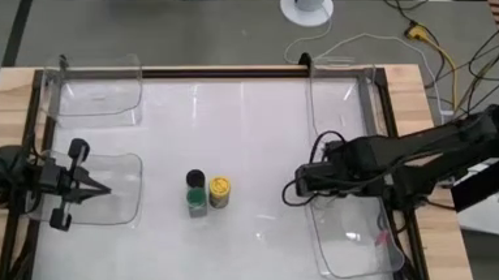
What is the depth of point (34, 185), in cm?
84.8
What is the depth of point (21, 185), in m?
0.855
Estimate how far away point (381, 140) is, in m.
0.708
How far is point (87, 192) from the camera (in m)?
0.847
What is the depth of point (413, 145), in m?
0.691
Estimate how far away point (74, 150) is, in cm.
85.5
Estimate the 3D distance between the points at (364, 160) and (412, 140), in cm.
8.6
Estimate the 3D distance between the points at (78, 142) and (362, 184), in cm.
55.5
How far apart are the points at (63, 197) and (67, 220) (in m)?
0.063
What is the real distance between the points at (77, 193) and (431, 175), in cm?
72.3
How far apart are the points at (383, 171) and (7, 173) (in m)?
0.682
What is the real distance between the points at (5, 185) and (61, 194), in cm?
13.1
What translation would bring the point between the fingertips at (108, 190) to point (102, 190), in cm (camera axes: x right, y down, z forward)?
-1.2, -0.1, -0.6
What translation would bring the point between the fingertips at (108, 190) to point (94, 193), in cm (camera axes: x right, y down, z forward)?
-2.7, 0.4, -0.9
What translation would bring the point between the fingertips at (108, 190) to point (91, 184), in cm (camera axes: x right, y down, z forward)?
-3.4, -1.4, -0.5
